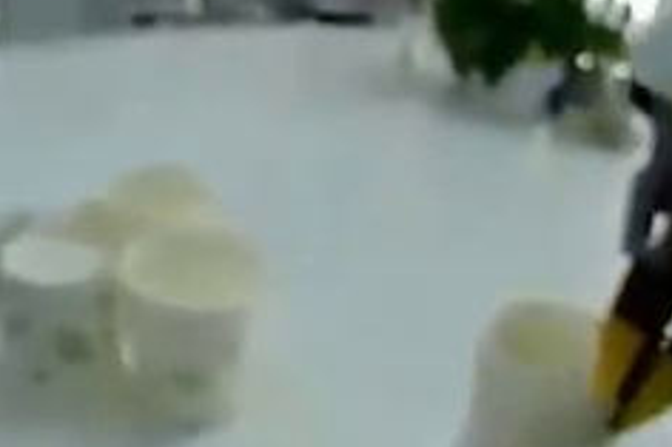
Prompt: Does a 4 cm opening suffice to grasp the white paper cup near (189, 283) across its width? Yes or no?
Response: no

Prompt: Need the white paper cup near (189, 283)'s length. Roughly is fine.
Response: approximately 10 cm

